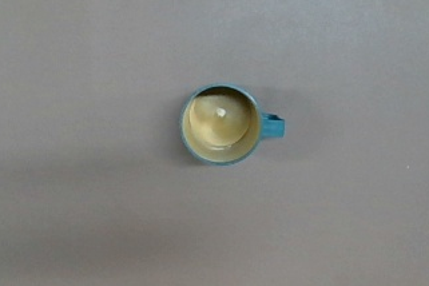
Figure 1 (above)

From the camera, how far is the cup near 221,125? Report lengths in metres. Depth: 0.595 m.
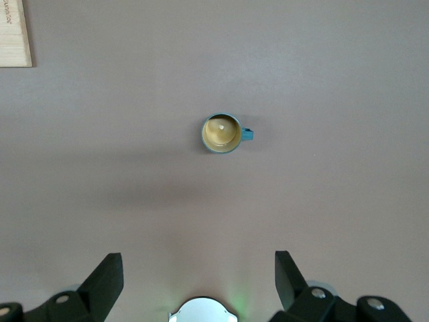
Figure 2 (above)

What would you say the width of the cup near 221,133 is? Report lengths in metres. 0.089 m wide.
